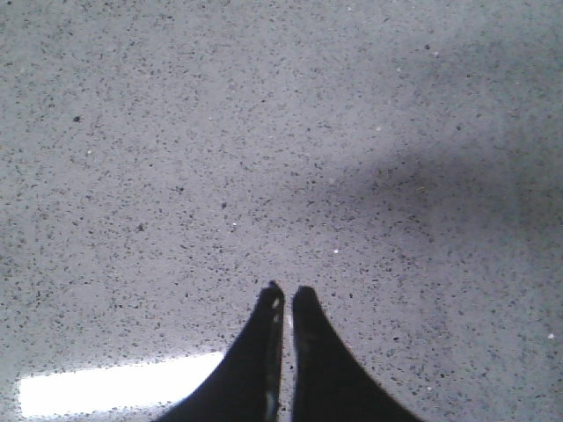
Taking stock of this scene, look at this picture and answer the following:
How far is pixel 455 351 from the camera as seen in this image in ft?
0.919

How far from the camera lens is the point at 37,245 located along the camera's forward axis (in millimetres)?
303

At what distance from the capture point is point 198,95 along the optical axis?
0.310 meters

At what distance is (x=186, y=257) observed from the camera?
0.297 metres

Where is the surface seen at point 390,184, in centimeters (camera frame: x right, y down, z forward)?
(7.2, -1.2, 29.5)

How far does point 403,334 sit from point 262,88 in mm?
194

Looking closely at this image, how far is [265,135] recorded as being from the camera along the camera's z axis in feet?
0.997

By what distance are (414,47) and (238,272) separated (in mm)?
200

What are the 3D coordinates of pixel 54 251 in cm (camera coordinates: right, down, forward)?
(-16.0, 3.5, 30.2)

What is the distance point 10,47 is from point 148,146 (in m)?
0.130

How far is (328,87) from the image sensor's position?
306mm

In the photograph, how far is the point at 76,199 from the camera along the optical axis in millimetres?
306

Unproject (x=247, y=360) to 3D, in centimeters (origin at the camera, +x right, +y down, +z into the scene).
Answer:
(-0.7, 2.9, 7.9)

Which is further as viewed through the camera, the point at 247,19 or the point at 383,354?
the point at 247,19

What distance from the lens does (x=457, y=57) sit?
30.3 centimetres

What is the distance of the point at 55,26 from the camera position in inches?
12.66

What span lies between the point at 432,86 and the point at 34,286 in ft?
1.011

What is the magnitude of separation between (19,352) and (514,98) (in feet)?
1.245

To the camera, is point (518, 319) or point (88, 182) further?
point (88, 182)

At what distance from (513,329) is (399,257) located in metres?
0.084

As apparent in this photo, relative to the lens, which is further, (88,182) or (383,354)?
(88,182)
